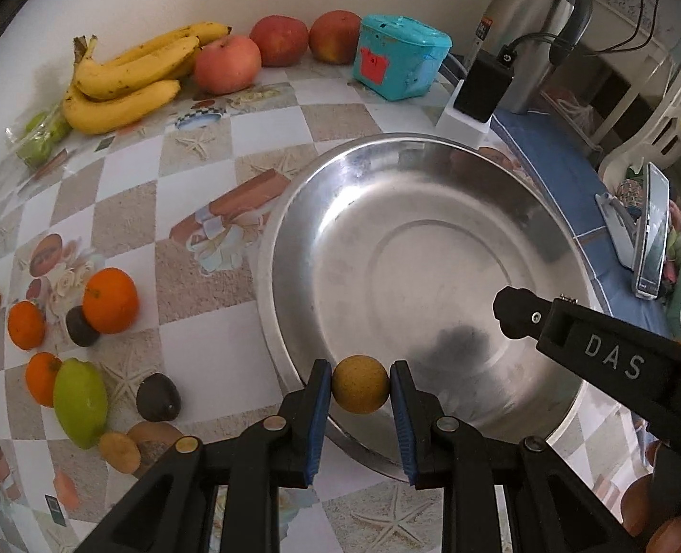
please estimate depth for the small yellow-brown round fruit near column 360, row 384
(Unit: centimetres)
Around 10.9 cm.
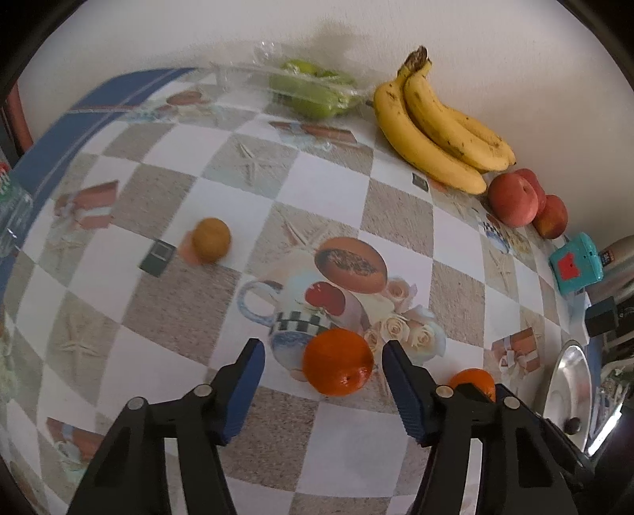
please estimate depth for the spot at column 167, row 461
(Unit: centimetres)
Around 8.9 cm.
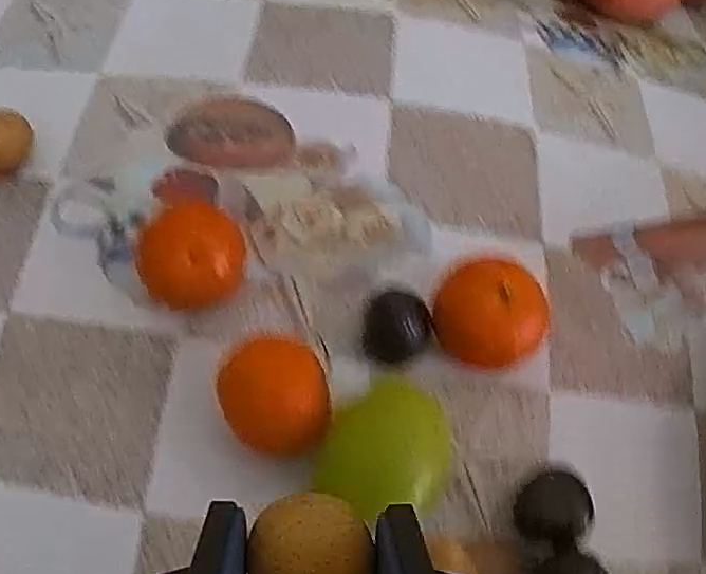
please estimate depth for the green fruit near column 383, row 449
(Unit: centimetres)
Around 17.5 cm.
